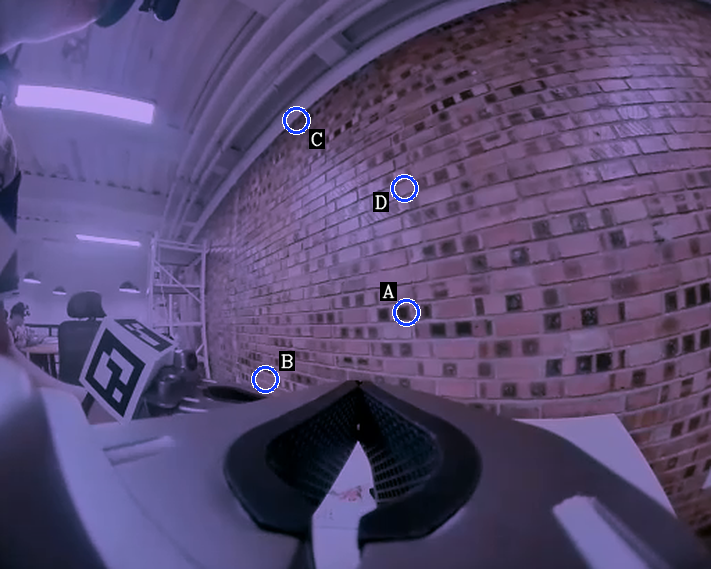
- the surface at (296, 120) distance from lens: 1.21 m
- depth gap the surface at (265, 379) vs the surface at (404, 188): 0.55 m
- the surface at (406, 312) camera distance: 0.67 m
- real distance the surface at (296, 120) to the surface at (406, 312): 1.47 m
